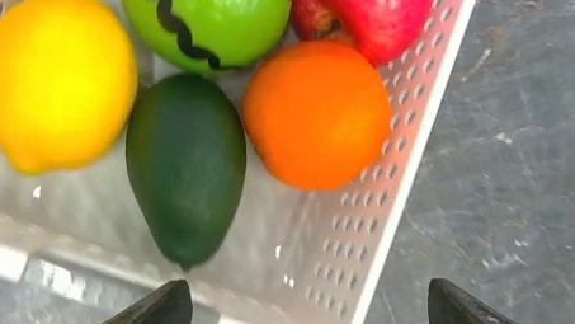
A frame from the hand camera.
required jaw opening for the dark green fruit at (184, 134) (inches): 2
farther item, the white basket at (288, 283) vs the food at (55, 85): white basket
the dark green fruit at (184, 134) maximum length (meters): 0.10
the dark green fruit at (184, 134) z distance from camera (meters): 0.24
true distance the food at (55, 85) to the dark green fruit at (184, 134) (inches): 2
